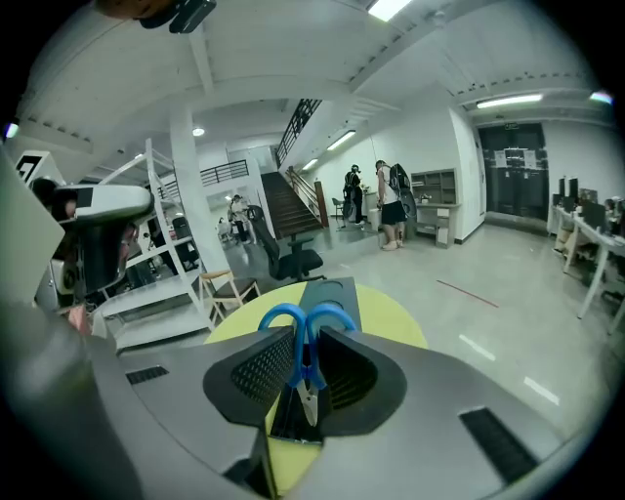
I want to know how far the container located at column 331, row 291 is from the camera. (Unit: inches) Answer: 14.9in
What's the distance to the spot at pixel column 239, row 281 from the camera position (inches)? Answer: 55.3in
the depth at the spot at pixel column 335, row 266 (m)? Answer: 2.157m
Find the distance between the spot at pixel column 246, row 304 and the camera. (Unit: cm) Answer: 50.8cm
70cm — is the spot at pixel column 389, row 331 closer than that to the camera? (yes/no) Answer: yes
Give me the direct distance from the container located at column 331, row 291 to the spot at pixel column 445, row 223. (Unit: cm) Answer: 249.6cm
